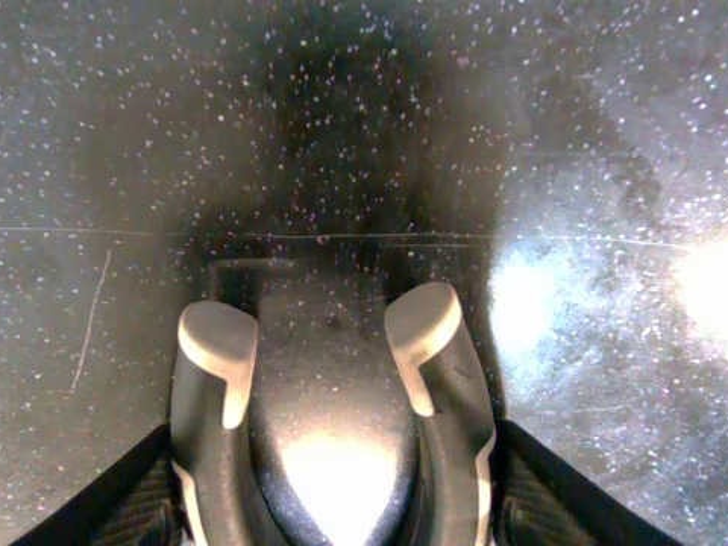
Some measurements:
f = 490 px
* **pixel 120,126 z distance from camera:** 7 cm
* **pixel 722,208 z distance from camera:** 9 cm
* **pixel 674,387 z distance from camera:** 10 cm
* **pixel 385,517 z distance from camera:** 10 cm
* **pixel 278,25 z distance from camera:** 7 cm
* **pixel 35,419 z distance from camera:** 9 cm
